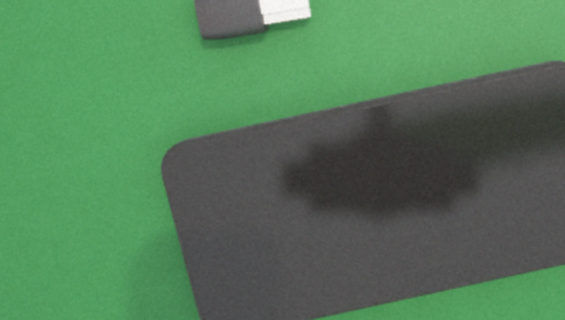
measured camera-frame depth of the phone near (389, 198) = 0.241 m
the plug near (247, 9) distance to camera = 0.230 m
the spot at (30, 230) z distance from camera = 0.270 m
